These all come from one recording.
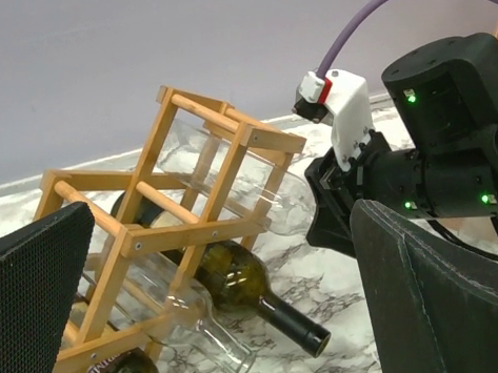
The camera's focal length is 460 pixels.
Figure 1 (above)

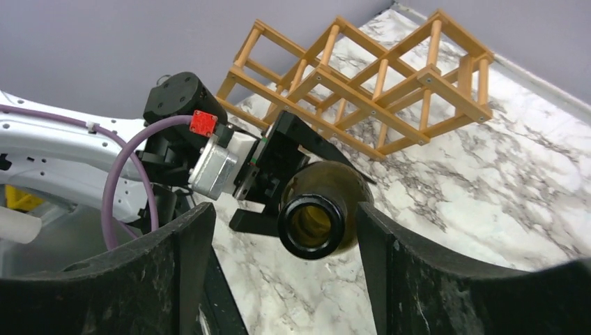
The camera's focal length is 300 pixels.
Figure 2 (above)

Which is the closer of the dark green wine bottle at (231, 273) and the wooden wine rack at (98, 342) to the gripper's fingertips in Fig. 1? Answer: The wooden wine rack
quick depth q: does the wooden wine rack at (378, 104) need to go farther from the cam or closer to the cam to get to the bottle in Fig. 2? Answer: Closer
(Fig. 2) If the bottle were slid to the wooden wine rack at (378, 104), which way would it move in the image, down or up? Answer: Up
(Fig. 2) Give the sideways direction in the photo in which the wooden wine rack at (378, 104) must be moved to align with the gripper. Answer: Left
